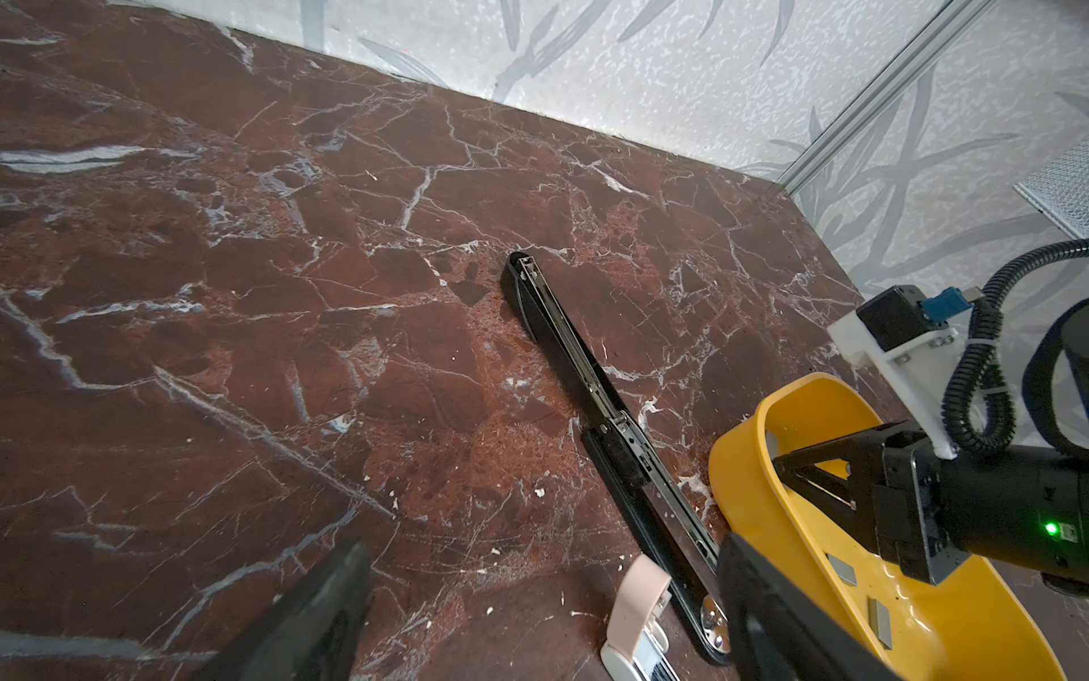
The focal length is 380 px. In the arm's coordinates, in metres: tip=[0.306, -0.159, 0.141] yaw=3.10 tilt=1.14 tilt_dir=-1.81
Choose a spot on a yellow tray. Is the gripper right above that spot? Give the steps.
Yellow tray: at (966, 632)
Going straight down, the gripper lands at: (439, 603)
Gap right in the picture ≈ 0.389 m
Gap up in the picture ≈ -0.015 m
Picture right, in the arm's axes = (cos(yaw), sin(yaw)) = (cos(3.10), sin(3.10)) = (-0.999, 0.042)
Picture up, in the arm's axes = (-sin(yaw), cos(yaw)) = (-0.042, -0.999)
Move = gap right × picture right + gap up × picture up = 0.389 × (-0.999, 0.042) + (-0.015) × (-0.042, -0.999) = (-0.388, 0.031) m
Target = tip + move = (0.306, -0.159) + (-0.388, 0.031) = (-0.082, -0.128) m
Distance to move = √((-0.388)² + 0.031²) = 0.389 m
Lined up (within 0.02 m)? 0.389 ≥ 0.02, so no
